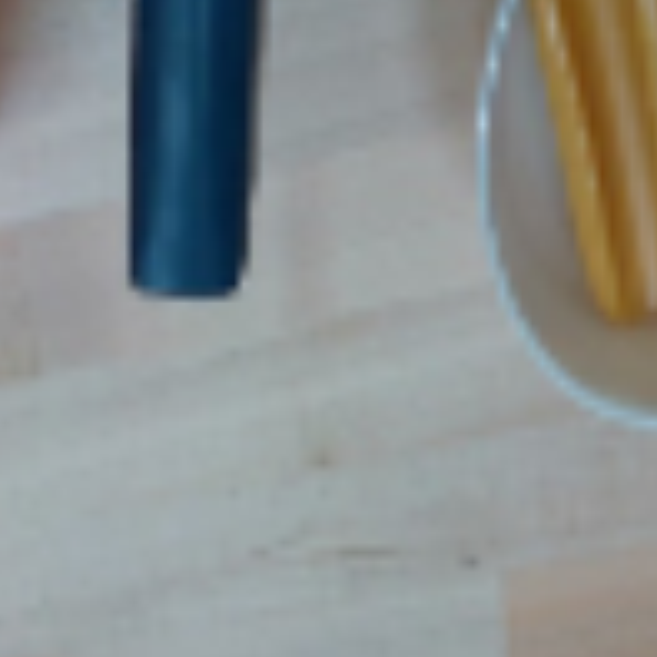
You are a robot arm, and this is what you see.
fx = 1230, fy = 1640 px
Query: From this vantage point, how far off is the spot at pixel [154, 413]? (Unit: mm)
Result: 375
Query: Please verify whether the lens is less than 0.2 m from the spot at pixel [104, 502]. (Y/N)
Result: N
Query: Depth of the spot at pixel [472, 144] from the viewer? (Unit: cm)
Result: 36.0
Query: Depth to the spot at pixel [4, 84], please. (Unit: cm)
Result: 34.5
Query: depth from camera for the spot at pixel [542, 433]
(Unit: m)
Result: 0.385
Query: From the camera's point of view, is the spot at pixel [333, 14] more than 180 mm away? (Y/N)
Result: Y
